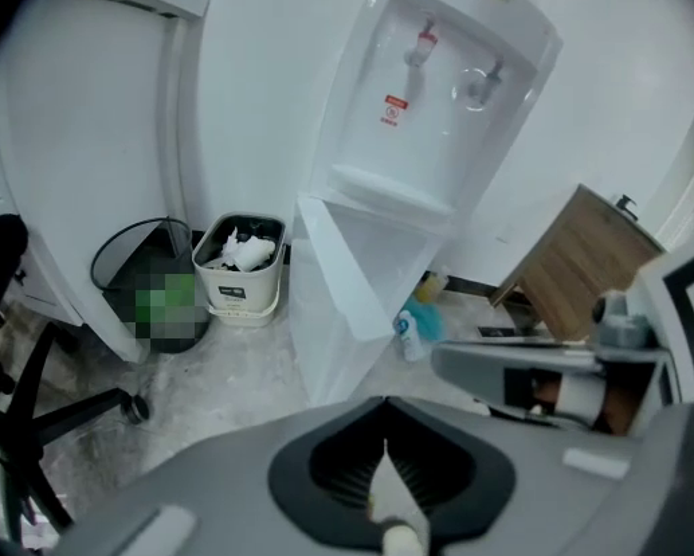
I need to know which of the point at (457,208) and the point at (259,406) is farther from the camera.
The point at (259,406).
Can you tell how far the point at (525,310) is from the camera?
0.918 m.
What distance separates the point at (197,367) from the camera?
0.433 m.
